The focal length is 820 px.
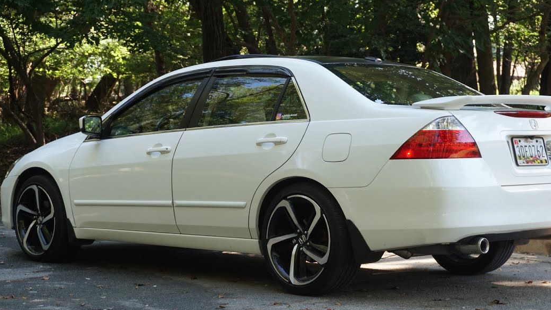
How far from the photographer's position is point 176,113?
633 cm

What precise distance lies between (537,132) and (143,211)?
2992mm

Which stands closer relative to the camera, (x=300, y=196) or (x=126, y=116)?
(x=300, y=196)

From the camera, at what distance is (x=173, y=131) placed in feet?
20.5

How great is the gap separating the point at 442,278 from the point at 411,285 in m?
0.45

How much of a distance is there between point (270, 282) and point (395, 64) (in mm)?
1913

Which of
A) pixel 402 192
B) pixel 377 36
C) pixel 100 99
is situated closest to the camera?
pixel 402 192

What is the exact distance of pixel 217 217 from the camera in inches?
230

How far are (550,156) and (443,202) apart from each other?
97cm

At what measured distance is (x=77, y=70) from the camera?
76.4ft

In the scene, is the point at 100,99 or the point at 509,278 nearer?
the point at 509,278

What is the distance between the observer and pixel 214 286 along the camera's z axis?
602cm

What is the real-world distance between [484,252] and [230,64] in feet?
7.99

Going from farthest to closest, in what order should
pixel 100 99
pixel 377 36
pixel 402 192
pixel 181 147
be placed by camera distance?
1. pixel 100 99
2. pixel 377 36
3. pixel 181 147
4. pixel 402 192

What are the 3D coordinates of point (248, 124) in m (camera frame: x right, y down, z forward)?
(-0.19, -0.21, 5.76)

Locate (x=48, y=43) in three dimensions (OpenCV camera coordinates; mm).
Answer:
(-5756, -2824, 20928)

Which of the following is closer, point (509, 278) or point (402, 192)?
point (402, 192)

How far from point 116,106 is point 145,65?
50.5ft

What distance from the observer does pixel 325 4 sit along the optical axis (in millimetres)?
11760

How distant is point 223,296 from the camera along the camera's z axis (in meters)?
5.61

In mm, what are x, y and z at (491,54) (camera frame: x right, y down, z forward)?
(3699, -1731, 14051)

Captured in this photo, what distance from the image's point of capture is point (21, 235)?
7.38m

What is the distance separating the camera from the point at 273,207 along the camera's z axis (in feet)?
18.1
